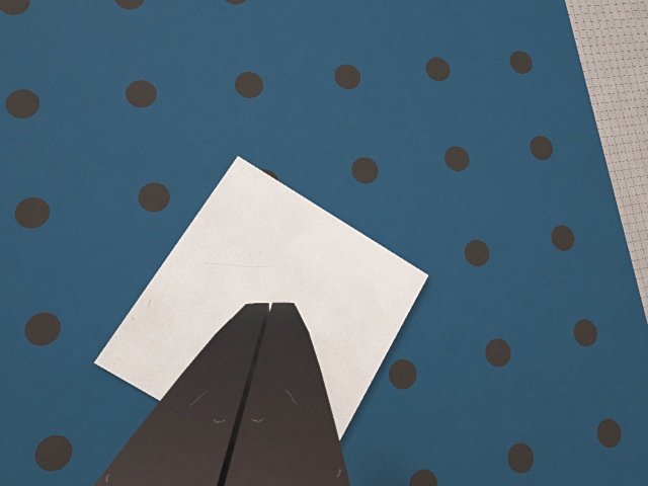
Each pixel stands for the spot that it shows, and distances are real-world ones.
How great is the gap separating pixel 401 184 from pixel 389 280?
0.147 ft

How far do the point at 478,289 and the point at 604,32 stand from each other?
1451 millimetres

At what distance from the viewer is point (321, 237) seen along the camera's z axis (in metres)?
0.134

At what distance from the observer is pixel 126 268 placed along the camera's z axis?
0.125 metres

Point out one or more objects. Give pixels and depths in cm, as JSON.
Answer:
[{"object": "tile", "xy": [268, 263], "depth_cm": 13.0}]

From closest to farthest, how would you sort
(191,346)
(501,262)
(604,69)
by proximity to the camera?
(191,346) → (501,262) → (604,69)

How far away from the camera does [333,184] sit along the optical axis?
0.459 feet

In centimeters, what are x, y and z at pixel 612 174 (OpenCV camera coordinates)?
(91.7, -21.8, 98.7)

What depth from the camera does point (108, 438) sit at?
11.8cm

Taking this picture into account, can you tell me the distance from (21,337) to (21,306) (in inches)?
0.47

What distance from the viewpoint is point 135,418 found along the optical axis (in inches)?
4.72

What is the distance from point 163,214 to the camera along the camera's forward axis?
129 millimetres

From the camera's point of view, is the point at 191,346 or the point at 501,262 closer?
the point at 191,346

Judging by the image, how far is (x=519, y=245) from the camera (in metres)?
0.148

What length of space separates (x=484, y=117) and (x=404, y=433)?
151 mm

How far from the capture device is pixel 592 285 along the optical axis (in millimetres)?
150

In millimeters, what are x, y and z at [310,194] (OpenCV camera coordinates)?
(-6, -21, 138)

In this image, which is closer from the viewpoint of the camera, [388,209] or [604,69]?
[388,209]
